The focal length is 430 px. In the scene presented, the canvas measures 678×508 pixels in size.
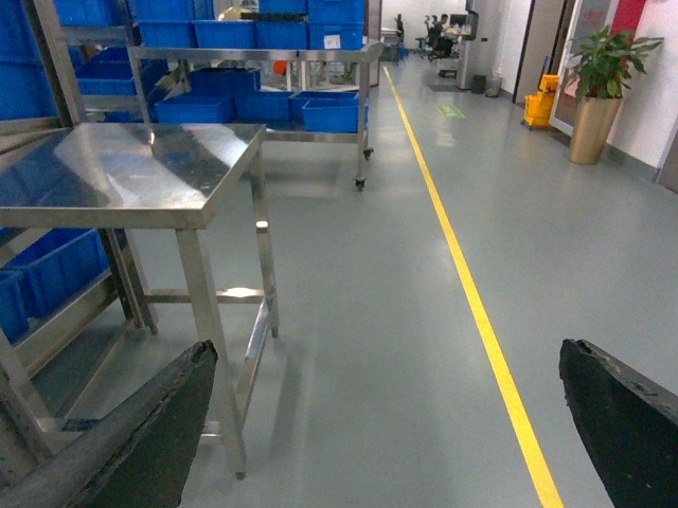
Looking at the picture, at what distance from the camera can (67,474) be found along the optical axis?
62mm

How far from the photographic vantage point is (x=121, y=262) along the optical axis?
1434 mm

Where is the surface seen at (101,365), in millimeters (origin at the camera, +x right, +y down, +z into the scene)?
(-794, 332, 1376)

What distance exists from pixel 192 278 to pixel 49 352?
0.756m

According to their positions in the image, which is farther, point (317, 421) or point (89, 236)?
point (89, 236)

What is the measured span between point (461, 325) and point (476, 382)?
0.309m

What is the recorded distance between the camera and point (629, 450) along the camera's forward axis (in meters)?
0.079

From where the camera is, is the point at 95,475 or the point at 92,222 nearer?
the point at 95,475

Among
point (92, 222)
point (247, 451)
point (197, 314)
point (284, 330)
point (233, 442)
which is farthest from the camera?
point (284, 330)

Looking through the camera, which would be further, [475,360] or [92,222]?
[475,360]

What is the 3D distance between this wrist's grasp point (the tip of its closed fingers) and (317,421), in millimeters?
1269

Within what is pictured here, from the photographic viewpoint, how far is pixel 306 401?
1347mm

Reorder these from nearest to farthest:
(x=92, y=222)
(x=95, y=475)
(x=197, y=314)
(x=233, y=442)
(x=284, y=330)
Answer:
1. (x=95, y=475)
2. (x=92, y=222)
3. (x=197, y=314)
4. (x=233, y=442)
5. (x=284, y=330)

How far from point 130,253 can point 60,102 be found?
0.490 metres

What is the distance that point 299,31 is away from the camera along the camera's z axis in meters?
2.642

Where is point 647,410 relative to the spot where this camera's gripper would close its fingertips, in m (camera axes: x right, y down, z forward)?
(0.045, 0.004, -0.025)

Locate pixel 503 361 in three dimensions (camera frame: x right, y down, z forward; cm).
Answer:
(56.6, 35.2, 152.4)

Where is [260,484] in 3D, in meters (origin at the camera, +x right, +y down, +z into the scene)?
(-0.224, 0.579, 1.109)

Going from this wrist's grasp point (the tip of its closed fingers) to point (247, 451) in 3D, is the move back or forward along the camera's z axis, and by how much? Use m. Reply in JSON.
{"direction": "forward", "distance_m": 1.088}

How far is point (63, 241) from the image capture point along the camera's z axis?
1424 millimetres

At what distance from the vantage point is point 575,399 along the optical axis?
94mm

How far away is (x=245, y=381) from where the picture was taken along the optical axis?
1.167m

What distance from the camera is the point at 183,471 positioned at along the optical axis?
0.087 metres

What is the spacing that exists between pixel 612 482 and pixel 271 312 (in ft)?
4.777

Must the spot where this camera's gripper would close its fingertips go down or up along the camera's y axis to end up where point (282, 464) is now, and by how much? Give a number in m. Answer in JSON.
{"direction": "down", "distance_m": 0.526}

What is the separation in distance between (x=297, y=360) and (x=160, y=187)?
890 millimetres

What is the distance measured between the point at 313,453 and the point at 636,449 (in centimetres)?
122.8
